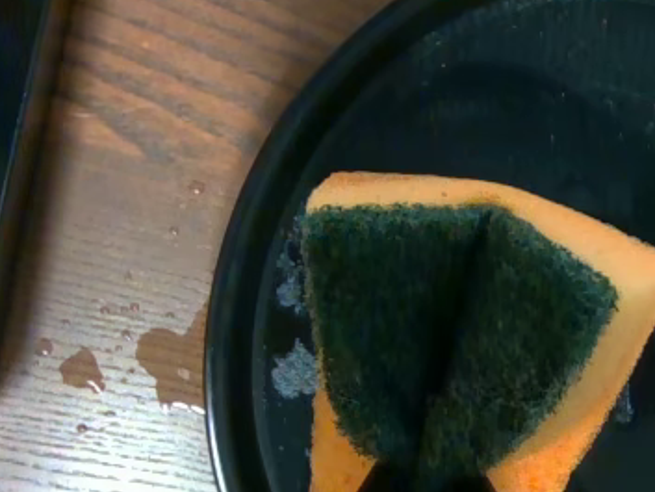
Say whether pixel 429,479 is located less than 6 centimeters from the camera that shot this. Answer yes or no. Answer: No.
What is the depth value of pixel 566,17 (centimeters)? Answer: About 25.1 centimeters.
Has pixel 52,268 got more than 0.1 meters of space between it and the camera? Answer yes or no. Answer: Yes.
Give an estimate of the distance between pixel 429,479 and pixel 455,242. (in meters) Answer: About 0.034 meters.
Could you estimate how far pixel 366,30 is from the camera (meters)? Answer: About 0.224 meters.
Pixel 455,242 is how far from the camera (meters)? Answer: About 0.086 meters.
